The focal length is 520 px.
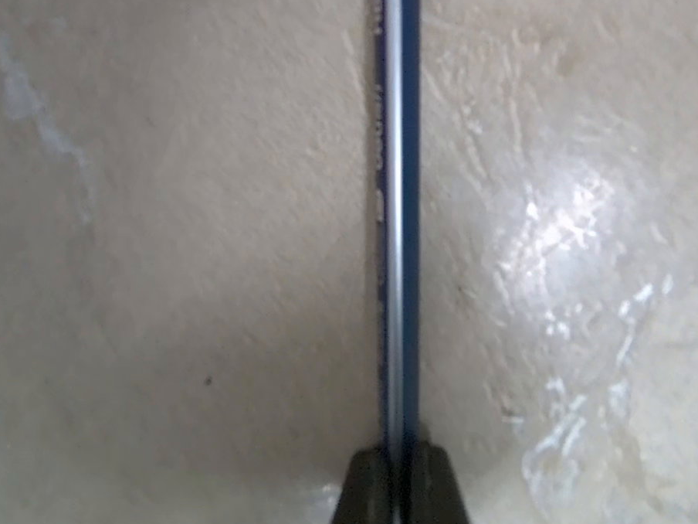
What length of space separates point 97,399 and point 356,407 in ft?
0.137

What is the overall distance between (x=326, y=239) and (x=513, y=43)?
0.040 m

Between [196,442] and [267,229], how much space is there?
0.120 ft

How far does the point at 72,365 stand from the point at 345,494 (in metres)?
0.047

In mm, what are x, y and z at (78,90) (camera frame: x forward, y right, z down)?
(77, -38, -24)

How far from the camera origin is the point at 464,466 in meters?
0.093

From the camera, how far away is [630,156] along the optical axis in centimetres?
7.5

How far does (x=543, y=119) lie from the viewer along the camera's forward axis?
0.245ft

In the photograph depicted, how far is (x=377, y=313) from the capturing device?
85mm

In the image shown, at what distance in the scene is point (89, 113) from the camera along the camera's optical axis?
7.8 centimetres

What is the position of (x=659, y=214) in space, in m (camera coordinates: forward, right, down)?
(0.078, 0.050, -0.007)

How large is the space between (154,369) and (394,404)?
0.039m

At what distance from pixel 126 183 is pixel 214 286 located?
0.77 inches

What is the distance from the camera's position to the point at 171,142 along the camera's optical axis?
0.079m

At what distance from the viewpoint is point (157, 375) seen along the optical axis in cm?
9.1

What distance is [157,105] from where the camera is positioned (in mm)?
77

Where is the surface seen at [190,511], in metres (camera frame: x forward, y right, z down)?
(0.099, -0.026, 0.039)

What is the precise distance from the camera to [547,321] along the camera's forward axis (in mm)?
85
